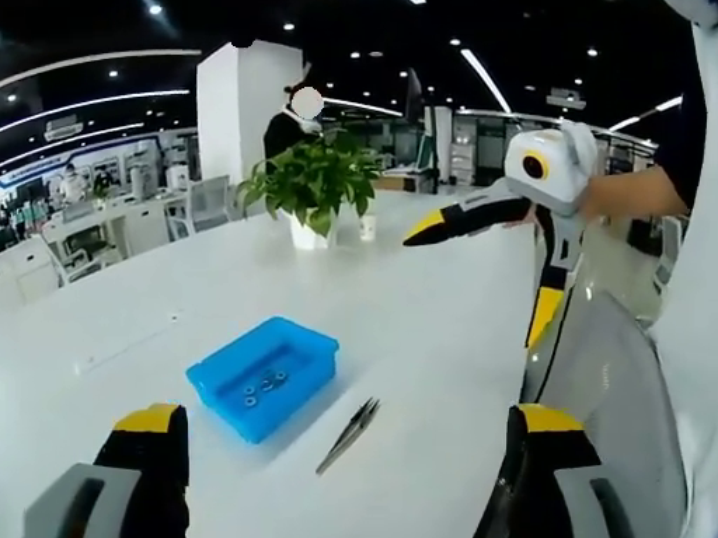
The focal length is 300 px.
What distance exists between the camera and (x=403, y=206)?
148.2 centimetres

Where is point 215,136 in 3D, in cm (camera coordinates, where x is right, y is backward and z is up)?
(-174.6, -308.5, 165.0)

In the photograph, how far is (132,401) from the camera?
0.296m

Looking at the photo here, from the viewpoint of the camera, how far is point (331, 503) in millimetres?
212

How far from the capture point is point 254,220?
4.153 ft

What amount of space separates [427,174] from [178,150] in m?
5.684

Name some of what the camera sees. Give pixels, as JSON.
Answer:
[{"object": "standing person", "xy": [290, 136]}]

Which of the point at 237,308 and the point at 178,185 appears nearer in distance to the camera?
the point at 237,308

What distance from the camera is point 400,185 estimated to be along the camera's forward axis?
103.37 inches

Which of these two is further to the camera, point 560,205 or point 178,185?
point 178,185

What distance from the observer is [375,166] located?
789mm

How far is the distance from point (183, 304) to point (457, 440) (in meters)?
0.576

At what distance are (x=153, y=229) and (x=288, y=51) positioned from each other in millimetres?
2766

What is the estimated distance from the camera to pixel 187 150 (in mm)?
5265

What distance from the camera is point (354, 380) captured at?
1.240 feet

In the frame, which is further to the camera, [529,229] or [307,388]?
[529,229]

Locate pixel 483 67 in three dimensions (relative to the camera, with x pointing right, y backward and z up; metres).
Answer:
(1.967, -3.552, 3.141)

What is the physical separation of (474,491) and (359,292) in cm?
44.9
